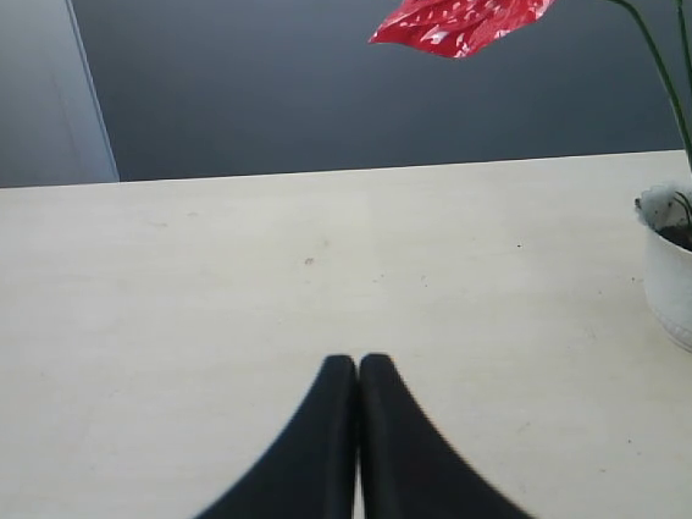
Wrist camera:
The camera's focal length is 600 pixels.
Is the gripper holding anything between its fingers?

No, nothing is held.

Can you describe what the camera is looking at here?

The view shows a mostly bare, pale tabletop with a few small marks, in front of a dark grey-blue background. A white pot with green stems is partly cut off at the right edge, and something shiny and red, like a petal or flower, hangs into view at the top. Two dark gripper fingers point in from the bottom.

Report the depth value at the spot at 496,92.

1001 mm.

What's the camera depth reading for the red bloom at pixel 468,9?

320 mm.

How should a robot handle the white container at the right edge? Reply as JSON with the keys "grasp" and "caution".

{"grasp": "hold the container by its side or rim and keep it upright", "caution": "avoid bending the green stems or tipping out the contents"}

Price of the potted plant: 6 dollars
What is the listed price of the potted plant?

The potted plant is listed at 6 dollars.

